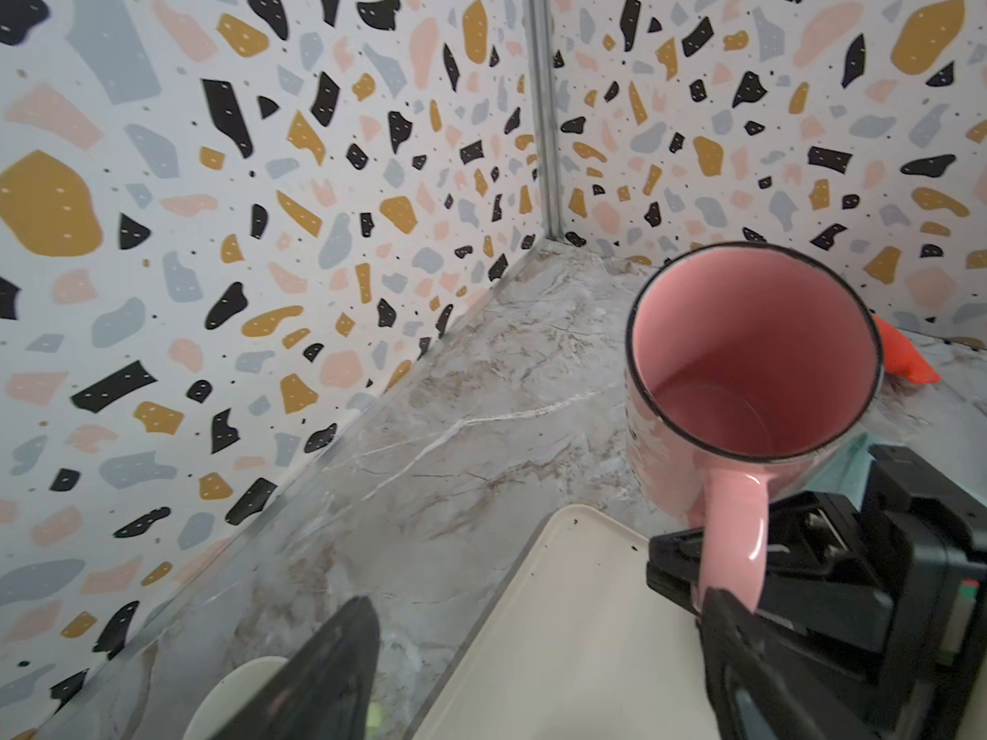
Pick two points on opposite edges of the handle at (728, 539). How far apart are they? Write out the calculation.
Real size ≈ 1.9 cm
Edges: (704, 538), (766, 541)
Size in the image = √((766 − 704)² + (541 − 538)²) = 62 px
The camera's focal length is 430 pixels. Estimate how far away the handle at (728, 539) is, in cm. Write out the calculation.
Distance from the camera = focal length × real size / size in the image = 430 × 1.9 / 62 = 13.2 cm
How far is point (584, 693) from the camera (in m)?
0.36
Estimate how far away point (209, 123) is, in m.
0.38
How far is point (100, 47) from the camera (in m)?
0.31
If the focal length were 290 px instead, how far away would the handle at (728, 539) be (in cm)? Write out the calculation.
Distance from the camera = focal length × real size / size in the image = 290 × 1.9 / 62 = 8.9 cm
